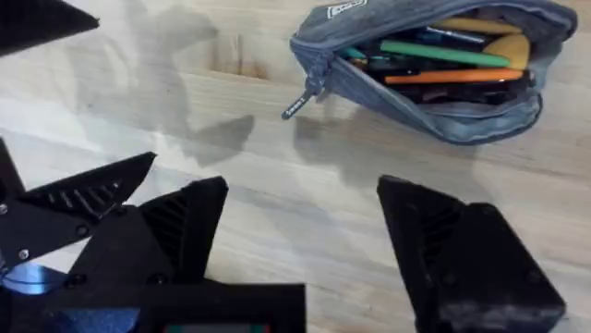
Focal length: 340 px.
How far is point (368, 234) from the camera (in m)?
0.406
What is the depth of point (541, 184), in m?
0.346
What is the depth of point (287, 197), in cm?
42.0
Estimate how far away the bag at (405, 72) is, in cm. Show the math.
True size: about 20.6 cm
Endpoints: (307, 72), (546, 72)
Size in pixels = 546 - 307 = 239 px
Depth = focal length * true size / size in pixels = 340 * 20.6 / 239 = 29.3 cm
